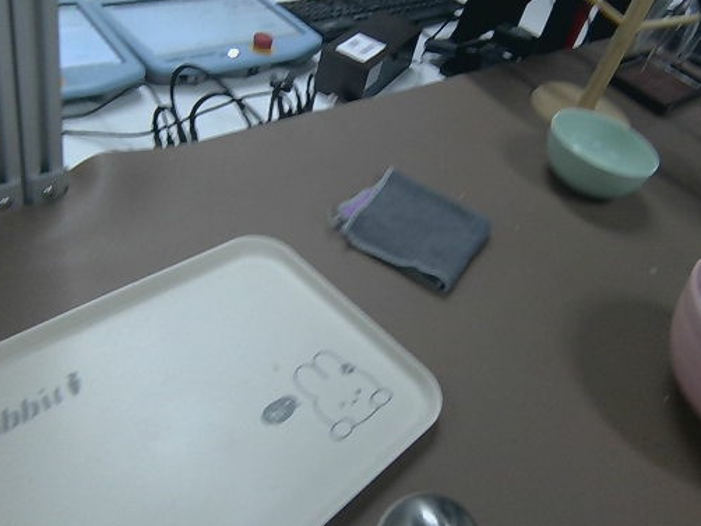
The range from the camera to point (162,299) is 52.0 cm.
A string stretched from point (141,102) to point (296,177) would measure 32.1 cm.
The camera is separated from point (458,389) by 53.2 cm.
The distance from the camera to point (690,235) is 84.3 cm.
